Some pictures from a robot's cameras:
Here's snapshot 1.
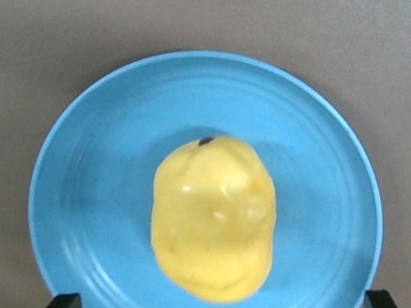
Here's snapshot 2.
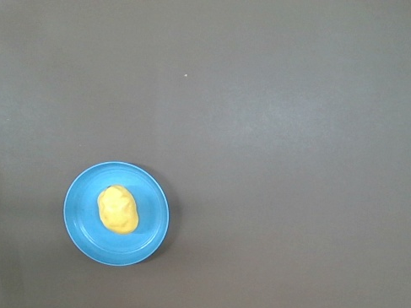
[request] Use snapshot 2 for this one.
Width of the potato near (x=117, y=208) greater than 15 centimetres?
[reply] No
